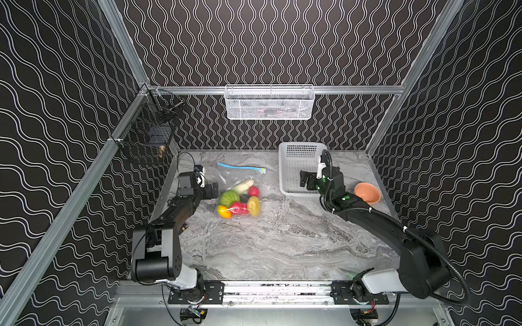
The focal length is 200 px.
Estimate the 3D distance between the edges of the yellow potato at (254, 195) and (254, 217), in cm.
9.6
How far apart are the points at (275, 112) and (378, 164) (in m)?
0.725
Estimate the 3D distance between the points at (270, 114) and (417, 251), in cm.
71.1
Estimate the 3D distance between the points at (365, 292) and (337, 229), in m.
0.293
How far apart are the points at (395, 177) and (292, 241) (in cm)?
62.9
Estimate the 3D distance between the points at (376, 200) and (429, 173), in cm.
22.7
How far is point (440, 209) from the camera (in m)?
0.752
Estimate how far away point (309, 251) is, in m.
0.860
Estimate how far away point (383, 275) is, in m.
0.564
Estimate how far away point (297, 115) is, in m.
0.924
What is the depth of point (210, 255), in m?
0.849
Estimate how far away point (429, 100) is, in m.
0.821
